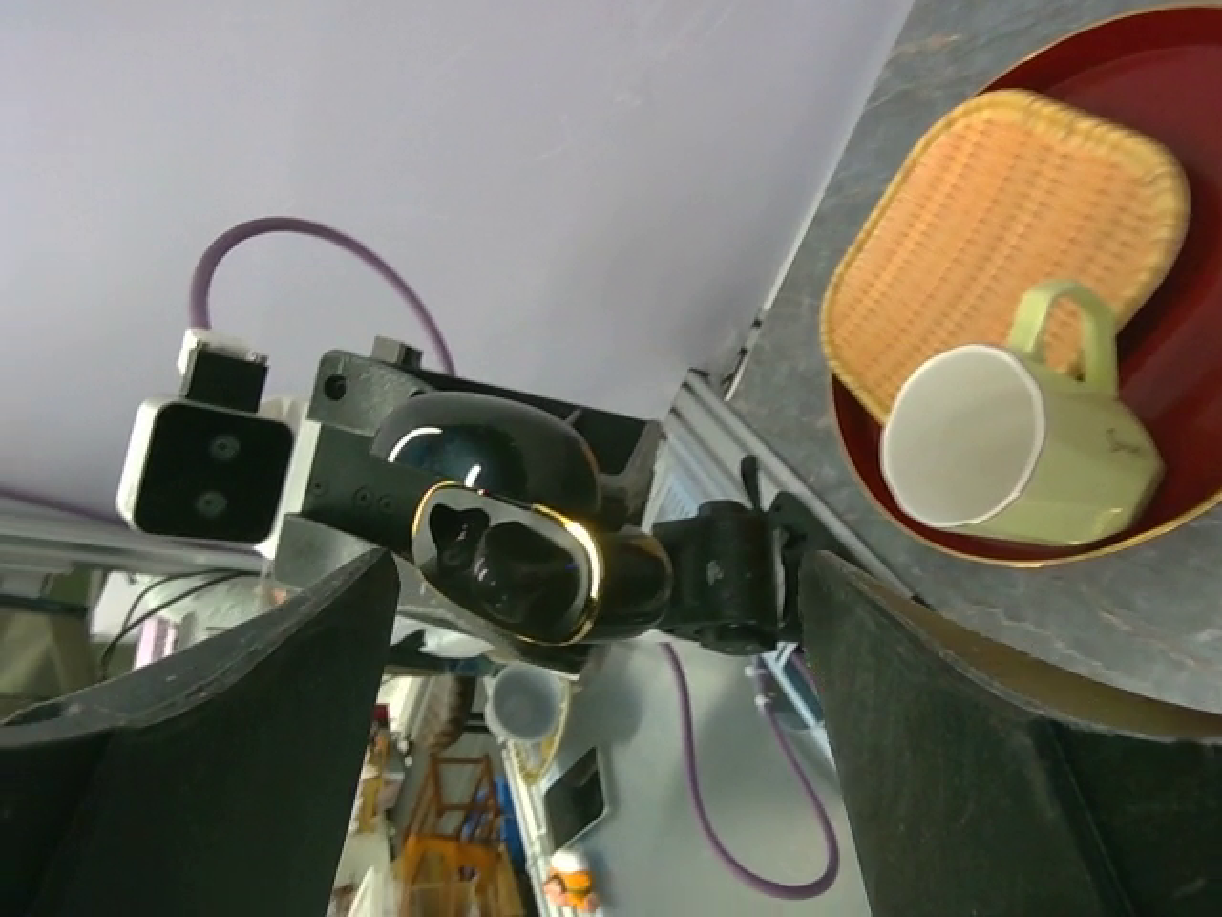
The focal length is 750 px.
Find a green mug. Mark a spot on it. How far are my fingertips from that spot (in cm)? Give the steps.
Where the fingertips would meet: at (597, 564), depth ≈ 14.9 cm
Green mug: at (1007, 447), depth ≈ 32.0 cm
Ahead = object depth − fingertip depth = 32.0 − 14.9 = 17.1 cm
Right of the fingertips ≈ 17.4 cm
Down from the fingertips ≈ -2.6 cm
Total distance = √(ahead² + right² + down²) = √(17.1² + 17.4² + (-2.6)²) = 24.5 cm
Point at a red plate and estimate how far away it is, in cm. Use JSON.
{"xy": [1142, 71], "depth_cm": 39.8}
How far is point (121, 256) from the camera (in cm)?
56.6
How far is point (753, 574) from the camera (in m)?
0.440
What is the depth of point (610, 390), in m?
0.753
